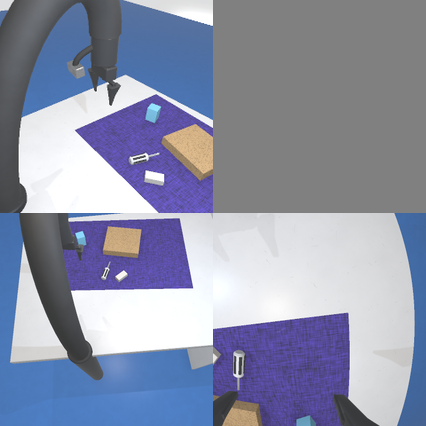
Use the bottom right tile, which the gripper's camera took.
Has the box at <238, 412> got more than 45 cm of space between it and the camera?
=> no
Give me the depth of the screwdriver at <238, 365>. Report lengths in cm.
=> about 22.6 cm
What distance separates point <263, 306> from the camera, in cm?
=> about 23.5 cm
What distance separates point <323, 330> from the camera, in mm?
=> about 256 mm
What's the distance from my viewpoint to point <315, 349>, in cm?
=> about 26.1 cm
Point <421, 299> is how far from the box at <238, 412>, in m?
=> about 1.484 m
